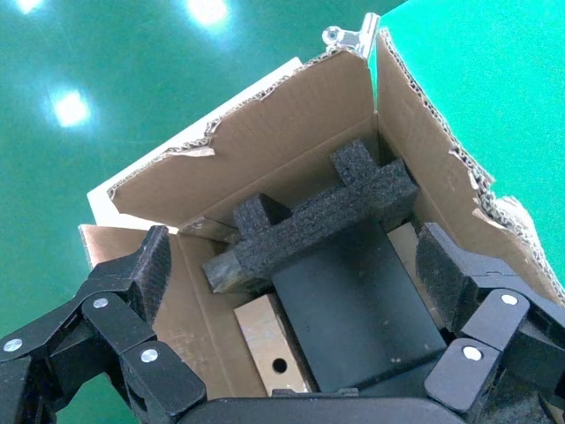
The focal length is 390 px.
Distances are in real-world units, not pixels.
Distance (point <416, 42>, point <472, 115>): 11 cm
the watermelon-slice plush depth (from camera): not in frame
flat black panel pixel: <352, 306>
